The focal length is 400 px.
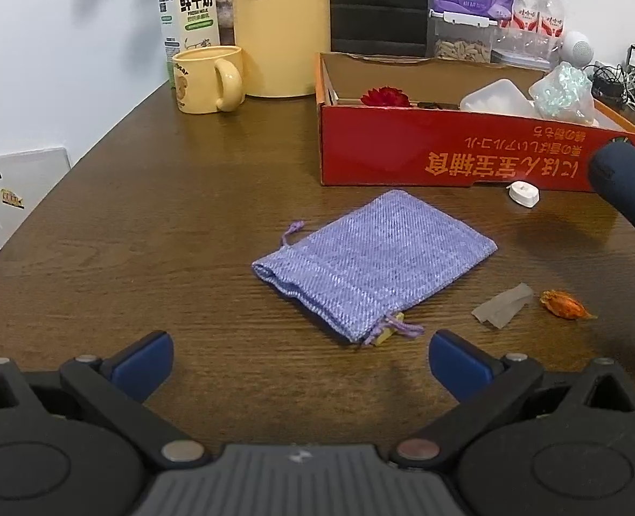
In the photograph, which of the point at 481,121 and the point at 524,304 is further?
the point at 481,121

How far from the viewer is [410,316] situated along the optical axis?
0.735 feet

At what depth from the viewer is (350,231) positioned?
277mm

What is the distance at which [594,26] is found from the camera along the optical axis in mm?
627

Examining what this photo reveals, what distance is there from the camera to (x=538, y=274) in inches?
9.76

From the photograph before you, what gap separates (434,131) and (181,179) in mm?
228

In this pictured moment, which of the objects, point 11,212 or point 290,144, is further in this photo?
point 11,212

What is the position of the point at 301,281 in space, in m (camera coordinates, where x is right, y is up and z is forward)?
(-0.009, -0.013, 0.218)

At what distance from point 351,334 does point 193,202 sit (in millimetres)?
195

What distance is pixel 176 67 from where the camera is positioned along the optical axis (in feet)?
1.510

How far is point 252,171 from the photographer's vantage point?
361mm

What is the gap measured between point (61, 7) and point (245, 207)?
0.772m

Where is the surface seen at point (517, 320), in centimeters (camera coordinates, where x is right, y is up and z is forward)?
(11.9, -3.8, 21.8)

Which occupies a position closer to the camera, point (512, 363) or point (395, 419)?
point (512, 363)

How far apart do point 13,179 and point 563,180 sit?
122.6 centimetres

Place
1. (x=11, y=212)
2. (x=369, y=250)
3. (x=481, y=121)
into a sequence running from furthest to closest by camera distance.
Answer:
(x=11, y=212)
(x=481, y=121)
(x=369, y=250)

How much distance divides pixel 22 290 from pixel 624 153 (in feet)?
1.344

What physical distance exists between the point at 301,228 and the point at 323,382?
0.129 metres

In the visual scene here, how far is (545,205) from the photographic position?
31.4 centimetres

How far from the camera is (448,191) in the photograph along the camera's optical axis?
328 millimetres

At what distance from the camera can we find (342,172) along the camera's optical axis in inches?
12.80

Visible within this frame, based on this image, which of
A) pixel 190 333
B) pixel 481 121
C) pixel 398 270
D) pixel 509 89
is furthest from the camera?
pixel 509 89

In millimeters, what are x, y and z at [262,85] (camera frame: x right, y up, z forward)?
(-76, 237, 518)
